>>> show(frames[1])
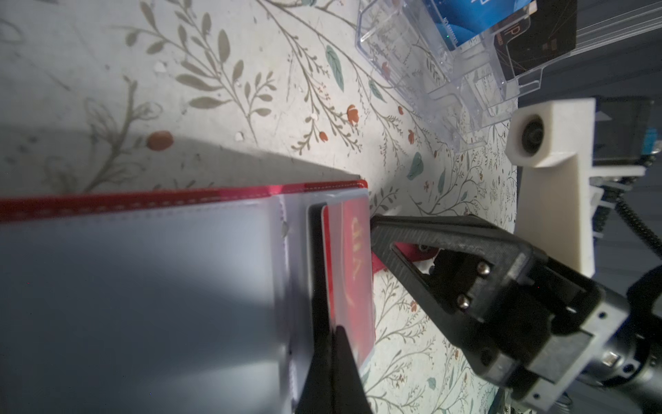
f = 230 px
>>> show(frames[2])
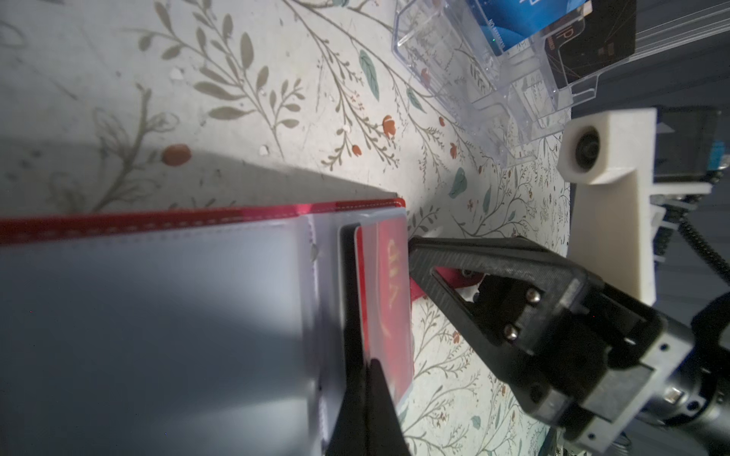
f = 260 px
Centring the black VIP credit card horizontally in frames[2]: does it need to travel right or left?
left
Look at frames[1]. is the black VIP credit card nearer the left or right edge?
right
